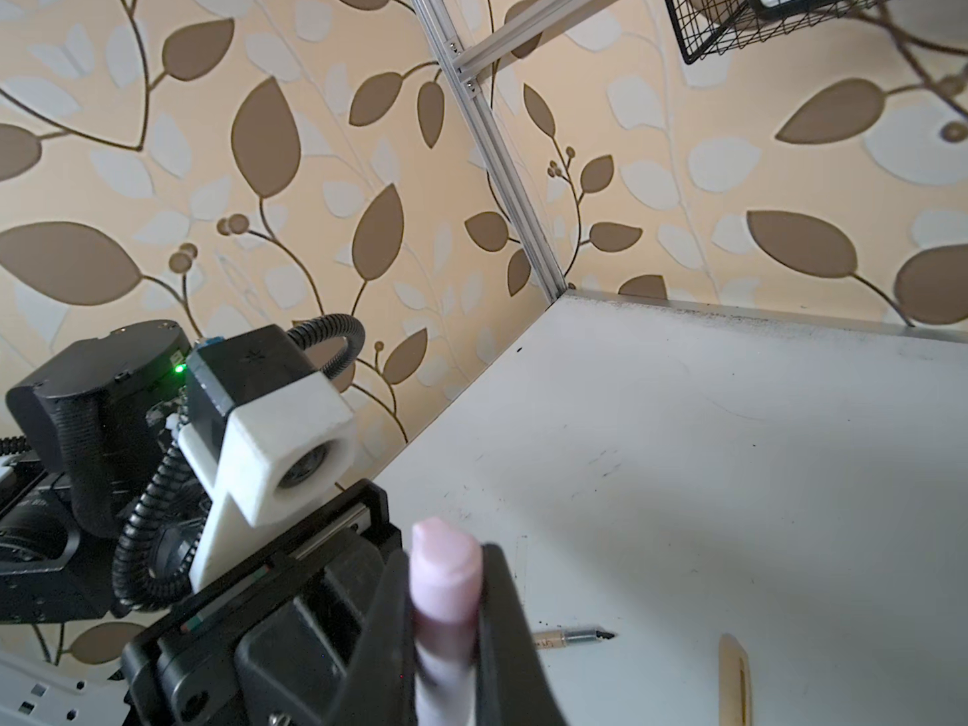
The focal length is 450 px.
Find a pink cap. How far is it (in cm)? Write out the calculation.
Position in the image: (445, 575)
Endpoints: (410, 570), (482, 572)
Apparent size = sqrt((482 - 410)^2 + (572 - 570)^2) = 72 px
True size ≈ 1.3 cm
Depth = focal length * true size / apparent size = 450 * 1.3 / 72 = 8.1 cm
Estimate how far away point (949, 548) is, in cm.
30.7
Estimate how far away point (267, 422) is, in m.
0.119
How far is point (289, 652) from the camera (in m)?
0.138
